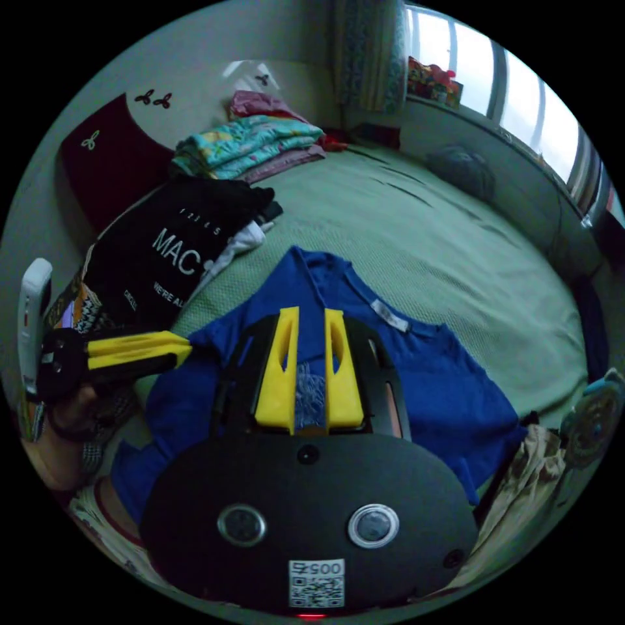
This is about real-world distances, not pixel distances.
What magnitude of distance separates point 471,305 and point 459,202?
0.612 m

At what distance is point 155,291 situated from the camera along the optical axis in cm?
23.2

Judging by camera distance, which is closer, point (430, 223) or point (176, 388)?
point (176, 388)

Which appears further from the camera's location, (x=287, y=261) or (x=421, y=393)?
(x=287, y=261)

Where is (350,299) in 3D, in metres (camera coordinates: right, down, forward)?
(0.054, -0.026, 0.277)

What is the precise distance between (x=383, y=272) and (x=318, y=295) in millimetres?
136

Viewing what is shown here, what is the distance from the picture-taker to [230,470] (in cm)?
3.9

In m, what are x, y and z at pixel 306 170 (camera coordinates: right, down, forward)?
(-0.035, -0.548, 0.558)

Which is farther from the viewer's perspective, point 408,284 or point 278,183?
point 278,183

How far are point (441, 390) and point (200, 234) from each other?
1.430 ft

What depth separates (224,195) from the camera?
254mm

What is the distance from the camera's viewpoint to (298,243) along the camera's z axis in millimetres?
332

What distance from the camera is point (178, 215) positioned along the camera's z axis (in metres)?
0.243

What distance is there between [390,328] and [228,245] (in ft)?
0.985

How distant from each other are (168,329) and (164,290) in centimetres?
6.7

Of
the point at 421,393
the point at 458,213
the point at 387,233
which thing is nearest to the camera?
the point at 421,393

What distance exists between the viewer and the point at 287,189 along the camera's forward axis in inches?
18.46

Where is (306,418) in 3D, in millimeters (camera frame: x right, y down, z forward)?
(-10, 124, 201)

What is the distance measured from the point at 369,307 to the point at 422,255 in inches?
7.70

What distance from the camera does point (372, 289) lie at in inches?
11.25

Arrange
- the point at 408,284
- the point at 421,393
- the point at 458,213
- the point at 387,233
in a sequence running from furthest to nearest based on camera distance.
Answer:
the point at 458,213, the point at 387,233, the point at 408,284, the point at 421,393

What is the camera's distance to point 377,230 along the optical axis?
0.363 metres

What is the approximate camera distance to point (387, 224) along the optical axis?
379mm
